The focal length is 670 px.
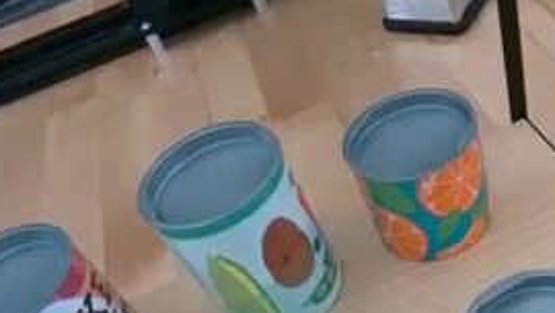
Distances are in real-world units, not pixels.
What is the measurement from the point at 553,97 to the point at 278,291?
26.2cm

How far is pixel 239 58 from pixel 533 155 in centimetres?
33.7

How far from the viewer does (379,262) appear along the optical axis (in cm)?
33.3

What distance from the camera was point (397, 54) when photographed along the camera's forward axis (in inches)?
21.66

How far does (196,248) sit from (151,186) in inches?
1.50

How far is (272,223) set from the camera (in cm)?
28.0

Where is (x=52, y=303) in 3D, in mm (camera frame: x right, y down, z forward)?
(-83, 57, 270)

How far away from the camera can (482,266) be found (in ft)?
1.003

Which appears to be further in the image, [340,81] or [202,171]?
[340,81]

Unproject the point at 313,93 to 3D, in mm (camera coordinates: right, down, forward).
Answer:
(31, -49, 550)

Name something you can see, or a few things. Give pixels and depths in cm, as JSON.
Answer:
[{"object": "cans", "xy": [241, 233], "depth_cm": 27.6}]

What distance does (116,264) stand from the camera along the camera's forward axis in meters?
0.475

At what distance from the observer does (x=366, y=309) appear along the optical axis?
313mm

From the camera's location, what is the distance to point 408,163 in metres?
0.304

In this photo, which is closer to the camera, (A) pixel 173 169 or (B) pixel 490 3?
(A) pixel 173 169

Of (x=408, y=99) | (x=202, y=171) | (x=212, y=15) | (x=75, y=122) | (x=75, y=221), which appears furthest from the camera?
(x=212, y=15)

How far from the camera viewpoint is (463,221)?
306 millimetres

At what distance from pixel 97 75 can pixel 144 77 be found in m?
0.059
